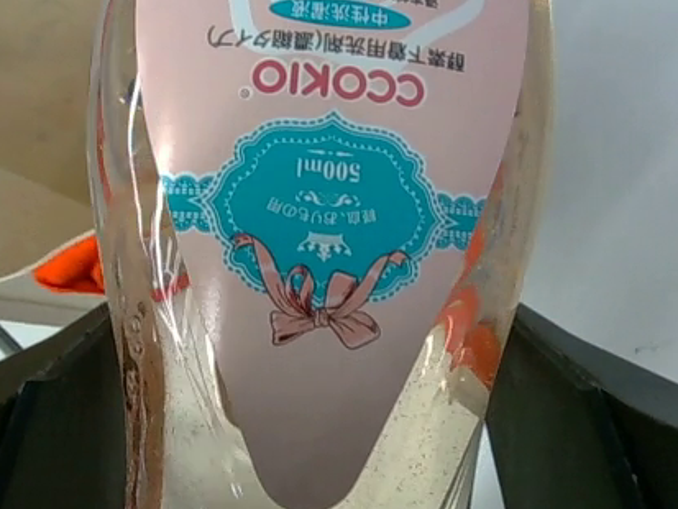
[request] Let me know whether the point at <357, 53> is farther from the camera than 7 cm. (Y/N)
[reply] Y
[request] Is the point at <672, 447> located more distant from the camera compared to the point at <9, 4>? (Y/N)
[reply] N
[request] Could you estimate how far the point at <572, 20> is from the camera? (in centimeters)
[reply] 46.3
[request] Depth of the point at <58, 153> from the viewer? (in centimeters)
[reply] 39.4
